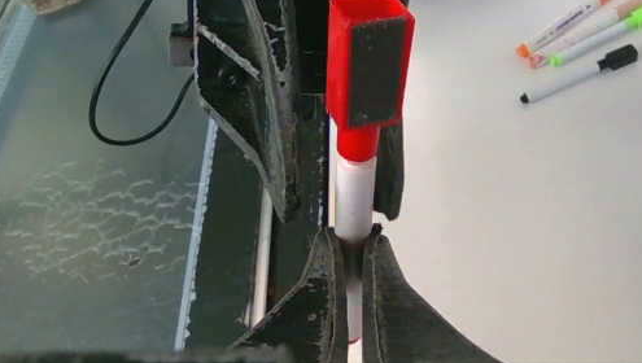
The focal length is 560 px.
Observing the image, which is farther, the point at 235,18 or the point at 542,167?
the point at 542,167

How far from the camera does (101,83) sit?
2.327 feet

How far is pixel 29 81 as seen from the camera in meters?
0.774

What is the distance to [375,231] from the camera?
13.9 centimetres

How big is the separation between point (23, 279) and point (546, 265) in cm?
49.6

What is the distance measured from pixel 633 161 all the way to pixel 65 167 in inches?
22.78

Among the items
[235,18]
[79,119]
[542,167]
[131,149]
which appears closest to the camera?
[235,18]

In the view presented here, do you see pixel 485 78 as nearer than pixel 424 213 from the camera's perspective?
No

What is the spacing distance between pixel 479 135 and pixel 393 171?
0.366 metres

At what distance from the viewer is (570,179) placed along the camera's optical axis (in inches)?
16.81

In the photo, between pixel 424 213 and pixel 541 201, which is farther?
pixel 424 213

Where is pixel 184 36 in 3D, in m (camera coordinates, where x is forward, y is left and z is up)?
(0.193, 0.046, 0.049)

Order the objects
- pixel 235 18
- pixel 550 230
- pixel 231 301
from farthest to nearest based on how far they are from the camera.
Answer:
pixel 231 301 > pixel 550 230 > pixel 235 18

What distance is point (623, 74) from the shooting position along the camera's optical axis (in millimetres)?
458

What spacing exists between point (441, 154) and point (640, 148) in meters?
0.158

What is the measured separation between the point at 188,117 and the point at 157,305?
21.4cm

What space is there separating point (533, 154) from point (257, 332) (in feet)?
1.346

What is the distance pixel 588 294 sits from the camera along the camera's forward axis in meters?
0.377

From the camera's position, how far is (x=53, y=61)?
0.778m

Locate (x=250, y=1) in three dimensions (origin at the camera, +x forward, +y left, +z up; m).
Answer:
(0.141, 0.017, 0.045)

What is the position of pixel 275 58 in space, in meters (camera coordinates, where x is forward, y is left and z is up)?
(0.139, 0.011, 0.030)

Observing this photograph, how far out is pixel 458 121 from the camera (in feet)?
1.624

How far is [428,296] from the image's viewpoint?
0.420 metres
